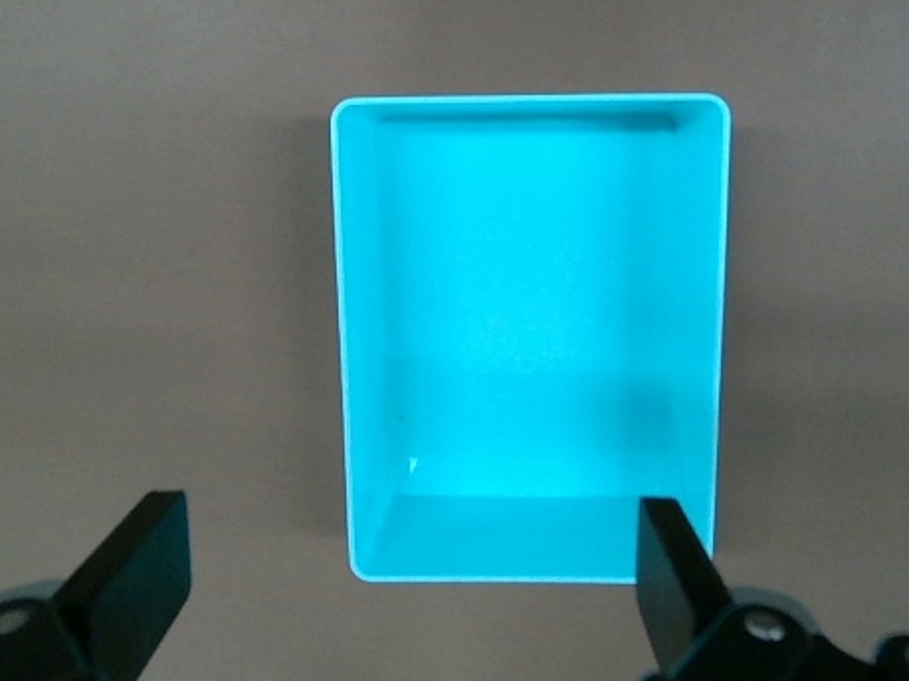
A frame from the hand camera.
[request] Is the cyan plastic bin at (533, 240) beyond where the jaws end up after a 80 cm advance along their pointing direction?
[reply] no
[request] Is the target, the cyan plastic bin, left or right of where the fingers are? Tell me briefly.
[reply] Right, as far as I can tell.
